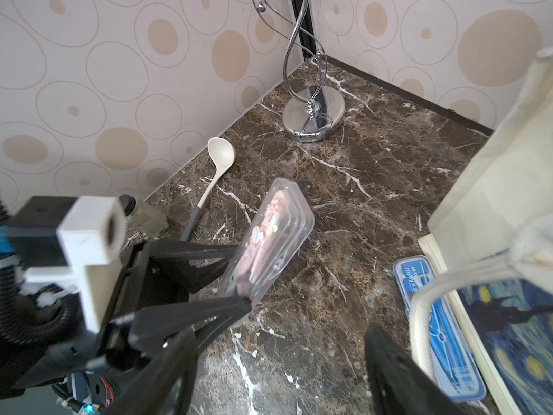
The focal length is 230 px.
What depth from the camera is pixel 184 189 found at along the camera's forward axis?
1.858 ft

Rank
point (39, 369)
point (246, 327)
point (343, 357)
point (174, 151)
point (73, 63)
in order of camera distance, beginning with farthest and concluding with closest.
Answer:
point (174, 151), point (73, 63), point (246, 327), point (343, 357), point (39, 369)

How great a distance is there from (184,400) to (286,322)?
30.2 centimetres

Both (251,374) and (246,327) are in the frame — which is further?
(246,327)

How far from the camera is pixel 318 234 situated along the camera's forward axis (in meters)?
0.409

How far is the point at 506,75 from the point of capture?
0.352 metres

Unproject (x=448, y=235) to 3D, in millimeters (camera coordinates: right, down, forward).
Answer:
(190, 29, 253)

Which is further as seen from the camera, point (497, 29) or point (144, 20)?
point (144, 20)

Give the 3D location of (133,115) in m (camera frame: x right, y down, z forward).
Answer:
(-0.320, -0.192, 0.523)

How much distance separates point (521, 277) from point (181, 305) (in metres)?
0.197

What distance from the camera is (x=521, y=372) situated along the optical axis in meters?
0.168

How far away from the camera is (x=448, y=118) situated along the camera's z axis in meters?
0.427

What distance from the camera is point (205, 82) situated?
1.873 ft

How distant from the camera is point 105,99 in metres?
0.476

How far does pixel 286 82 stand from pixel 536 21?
35.5 centimetres

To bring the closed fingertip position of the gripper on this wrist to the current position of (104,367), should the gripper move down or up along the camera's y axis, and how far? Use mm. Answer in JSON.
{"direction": "down", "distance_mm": 46}

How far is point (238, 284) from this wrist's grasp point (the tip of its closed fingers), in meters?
0.096

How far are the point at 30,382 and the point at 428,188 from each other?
50.5 centimetres

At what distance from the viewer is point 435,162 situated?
15.71 inches

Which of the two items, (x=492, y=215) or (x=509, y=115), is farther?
(x=492, y=215)

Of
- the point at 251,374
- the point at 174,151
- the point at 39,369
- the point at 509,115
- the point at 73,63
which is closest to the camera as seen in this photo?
the point at 509,115

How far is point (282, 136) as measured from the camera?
0.540m

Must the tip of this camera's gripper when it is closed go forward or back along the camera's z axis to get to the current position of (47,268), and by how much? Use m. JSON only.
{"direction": "forward", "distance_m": 0.039}

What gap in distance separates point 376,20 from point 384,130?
210 mm

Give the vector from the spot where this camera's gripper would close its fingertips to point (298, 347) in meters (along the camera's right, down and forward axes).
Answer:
(0.031, 0.143, 0.249)

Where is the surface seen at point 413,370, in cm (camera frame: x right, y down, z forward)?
(4.0, 4.4, 6.8)

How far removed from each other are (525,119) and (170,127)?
628 mm
